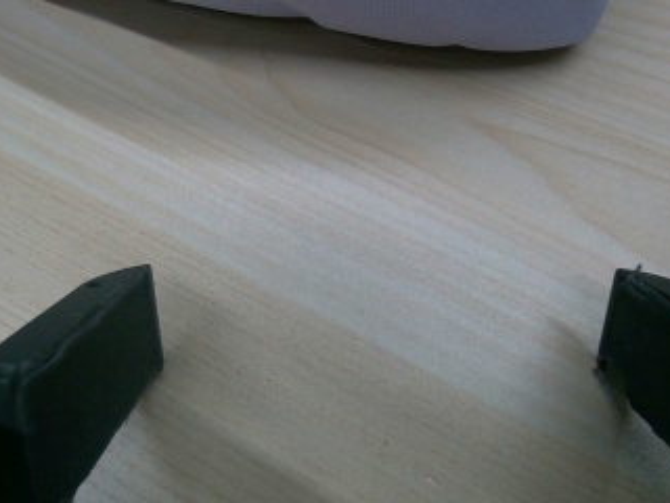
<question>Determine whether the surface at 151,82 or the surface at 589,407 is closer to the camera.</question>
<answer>the surface at 589,407</answer>
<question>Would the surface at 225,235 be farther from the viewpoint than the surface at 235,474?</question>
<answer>yes</answer>
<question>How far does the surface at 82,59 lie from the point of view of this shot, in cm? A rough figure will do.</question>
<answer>14 cm</answer>
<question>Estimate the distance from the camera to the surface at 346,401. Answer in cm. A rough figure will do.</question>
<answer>9 cm</answer>
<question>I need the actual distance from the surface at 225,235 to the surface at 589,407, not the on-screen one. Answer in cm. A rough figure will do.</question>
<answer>9 cm</answer>
